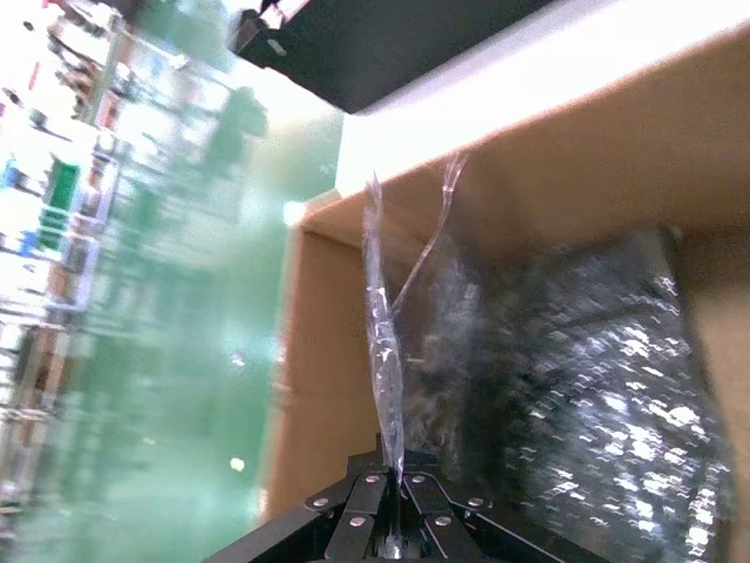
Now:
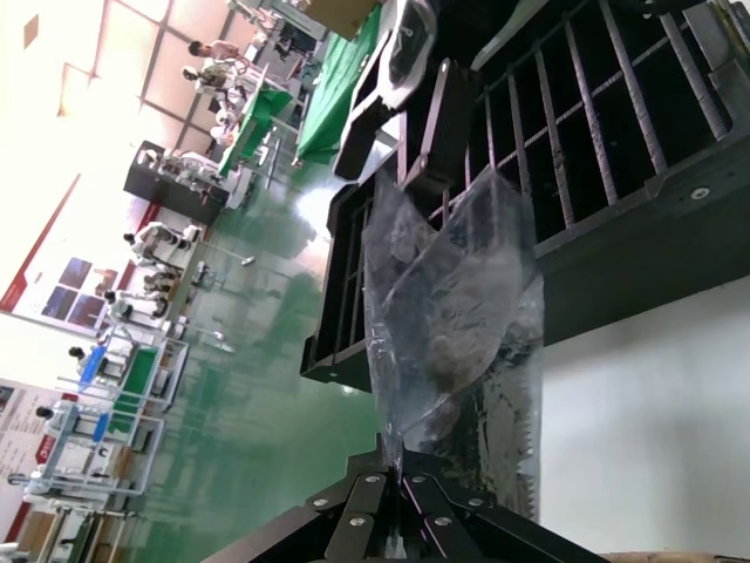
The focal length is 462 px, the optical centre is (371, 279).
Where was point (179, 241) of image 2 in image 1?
[91, 25]
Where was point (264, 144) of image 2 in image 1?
out of view
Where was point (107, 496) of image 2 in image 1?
[46, 312]
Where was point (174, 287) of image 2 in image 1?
[91, 87]
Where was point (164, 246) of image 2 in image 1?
[72, 31]
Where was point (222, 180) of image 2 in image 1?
out of view
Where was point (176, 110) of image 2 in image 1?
out of view
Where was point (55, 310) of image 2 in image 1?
out of view
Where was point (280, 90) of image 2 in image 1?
out of view
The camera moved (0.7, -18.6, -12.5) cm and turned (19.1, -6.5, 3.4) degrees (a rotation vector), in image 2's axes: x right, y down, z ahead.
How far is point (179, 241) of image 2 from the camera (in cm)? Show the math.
Match in image 1: (91, 25)
Lens distortion: small
Corrected for the turn = (91, 25) rotated by (-19.1, 6.5, -3.4) degrees = (175, 221)
Parallax in y = 221 - 241 = -20 px
Pixels from centre = 221 - 279 = -58 px
Depth = (focal length * move down - pixels from centre * move ahead) / parallax = (462 * (-18.6) - (-58) * (-12.5)) / (-20) = (-8593.2 - 725) / (-20) = -9318.2 / (-20) = 465.9 cm
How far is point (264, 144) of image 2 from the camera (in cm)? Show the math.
Match in image 1: out of view, so can't triangulate
Estimated depth ≈ 640.8 cm
